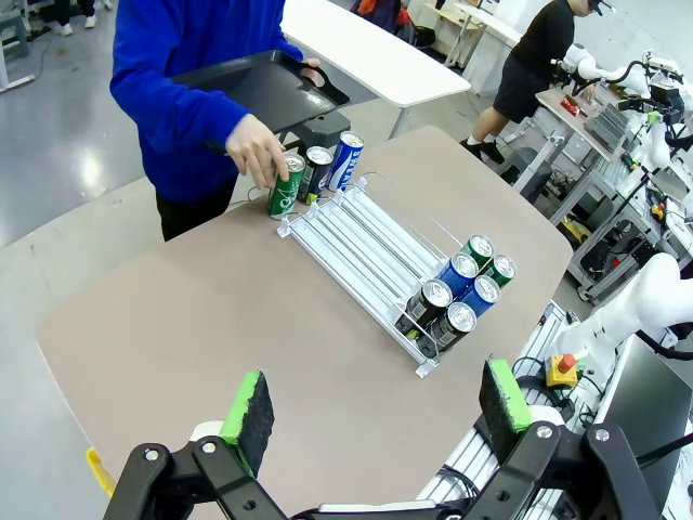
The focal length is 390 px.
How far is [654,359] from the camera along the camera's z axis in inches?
38.00

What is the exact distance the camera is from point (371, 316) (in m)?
0.691

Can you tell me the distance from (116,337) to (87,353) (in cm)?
5.6

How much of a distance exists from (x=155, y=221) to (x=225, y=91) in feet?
3.910

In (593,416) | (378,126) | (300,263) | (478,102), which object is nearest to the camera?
(300,263)

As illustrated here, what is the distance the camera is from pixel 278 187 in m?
0.695

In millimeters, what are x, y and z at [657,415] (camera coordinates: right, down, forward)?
(928, 447, 839)

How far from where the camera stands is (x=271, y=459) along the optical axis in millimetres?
503

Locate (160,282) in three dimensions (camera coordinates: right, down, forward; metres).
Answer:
(-0.308, 0.028, 0.605)

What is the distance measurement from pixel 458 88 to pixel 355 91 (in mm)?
1657

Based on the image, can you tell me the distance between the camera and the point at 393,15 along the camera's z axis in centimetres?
280.1

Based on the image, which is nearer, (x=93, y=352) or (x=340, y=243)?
(x=93, y=352)

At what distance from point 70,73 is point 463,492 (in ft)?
11.095

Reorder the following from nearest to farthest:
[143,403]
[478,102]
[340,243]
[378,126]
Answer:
[143,403], [340,243], [378,126], [478,102]

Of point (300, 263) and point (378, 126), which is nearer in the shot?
point (300, 263)

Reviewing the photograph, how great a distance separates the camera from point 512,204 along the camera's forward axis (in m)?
1.056

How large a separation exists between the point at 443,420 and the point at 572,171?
3.061m

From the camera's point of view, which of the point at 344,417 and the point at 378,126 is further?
the point at 378,126

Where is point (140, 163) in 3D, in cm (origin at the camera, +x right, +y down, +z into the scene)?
(-112.5, -55.9, 189.7)

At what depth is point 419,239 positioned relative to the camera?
2.765ft

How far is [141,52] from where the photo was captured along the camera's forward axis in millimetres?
563

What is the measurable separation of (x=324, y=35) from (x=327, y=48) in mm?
148

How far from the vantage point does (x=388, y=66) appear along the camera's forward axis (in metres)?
1.388
